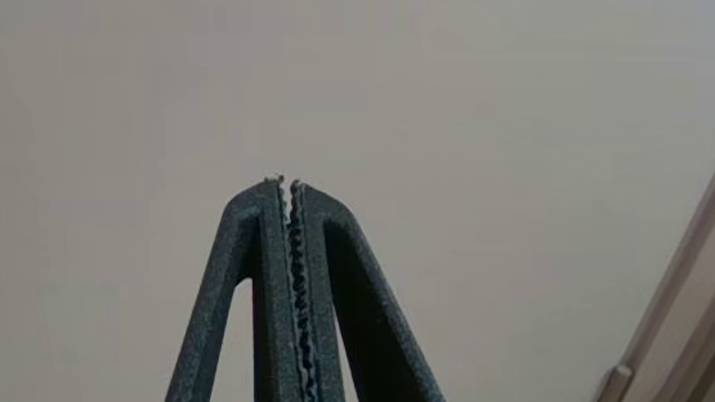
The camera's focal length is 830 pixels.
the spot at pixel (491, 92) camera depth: 64 cm
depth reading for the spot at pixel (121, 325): 70 cm
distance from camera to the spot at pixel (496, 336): 79 cm
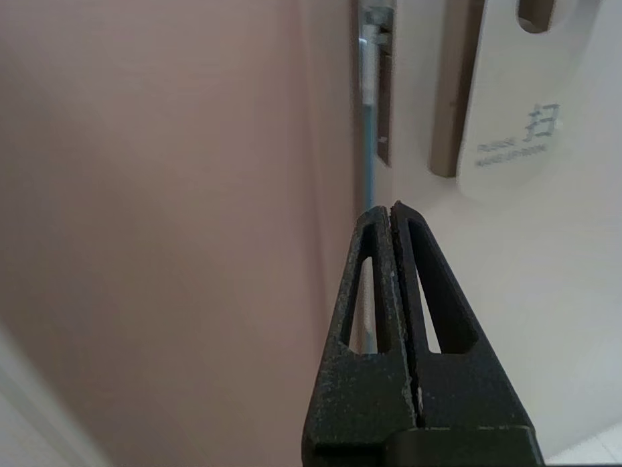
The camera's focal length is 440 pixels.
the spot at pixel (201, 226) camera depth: 42 cm
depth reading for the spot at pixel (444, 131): 34 cm
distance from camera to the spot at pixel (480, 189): 32 cm
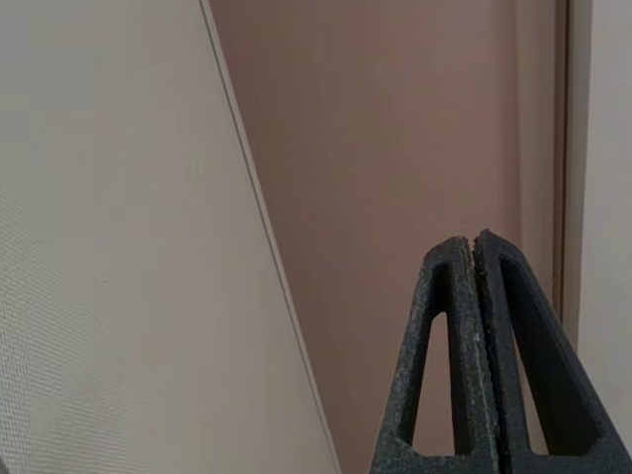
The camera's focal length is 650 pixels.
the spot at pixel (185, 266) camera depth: 35 cm
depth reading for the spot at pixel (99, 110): 29 cm
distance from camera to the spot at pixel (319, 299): 74 cm
